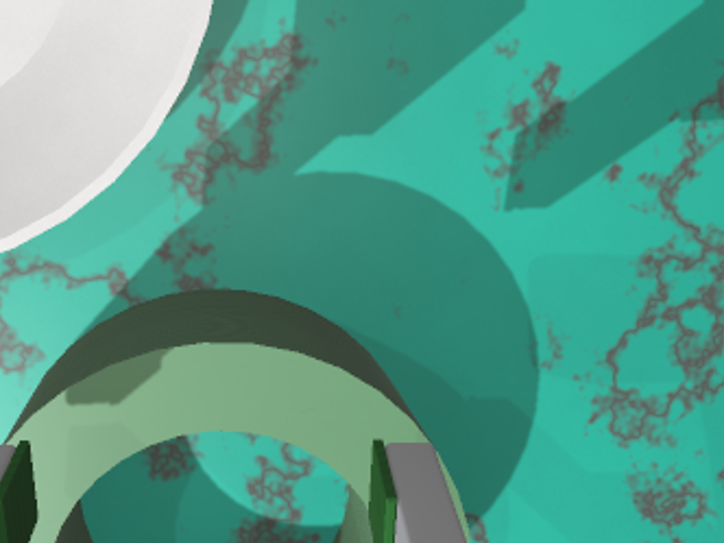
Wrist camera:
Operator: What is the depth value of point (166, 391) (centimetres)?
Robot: ~16.5 cm
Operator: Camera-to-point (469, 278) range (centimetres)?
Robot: ~22.4 cm
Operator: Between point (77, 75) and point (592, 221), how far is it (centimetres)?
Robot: ~14.3 cm
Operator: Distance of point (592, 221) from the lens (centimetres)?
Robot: ~22.8 cm
